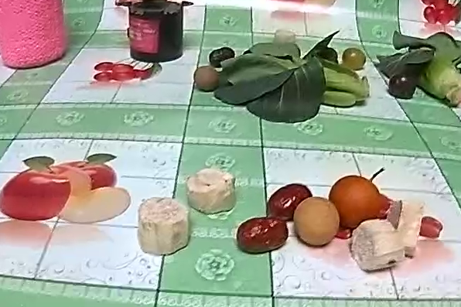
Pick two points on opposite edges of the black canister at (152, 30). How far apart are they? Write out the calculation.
Actual span ≈ 5.4 cm
Edges: (128, 30), (182, 30)
Span in the image = 182 − 128 = 54 px
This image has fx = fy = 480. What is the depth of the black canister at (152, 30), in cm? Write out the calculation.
Depth = focal length × actual span / span in the image = 480 × 5.4 / 54 = 48.0 cm
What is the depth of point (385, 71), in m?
0.464
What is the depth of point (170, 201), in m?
0.268
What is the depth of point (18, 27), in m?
0.431
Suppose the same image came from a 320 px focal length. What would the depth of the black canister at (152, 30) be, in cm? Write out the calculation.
Depth = focal length × actual span / span in the image = 320 × 5.4 / 54 = 32.0 cm
